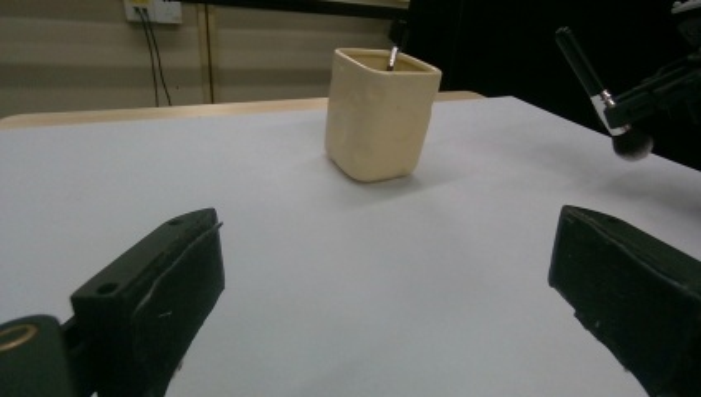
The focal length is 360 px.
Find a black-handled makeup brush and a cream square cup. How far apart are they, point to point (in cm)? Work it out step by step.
Black-handled makeup brush: at (632, 139), depth ~ 37.5 cm
Cream square cup: at (381, 100), depth ~ 29.8 cm
Gap in the image plane ~ 27.2 cm
Depth gap = 37.5 - 29.8 = 7.7 cm
Total distance = sqrt(gap in the image plane**2 + depth gap**2) = sqrt(27.2**2 + 7.7**2) = 28.3 cm
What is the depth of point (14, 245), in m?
0.226
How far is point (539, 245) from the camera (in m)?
0.306
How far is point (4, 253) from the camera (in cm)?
21.9
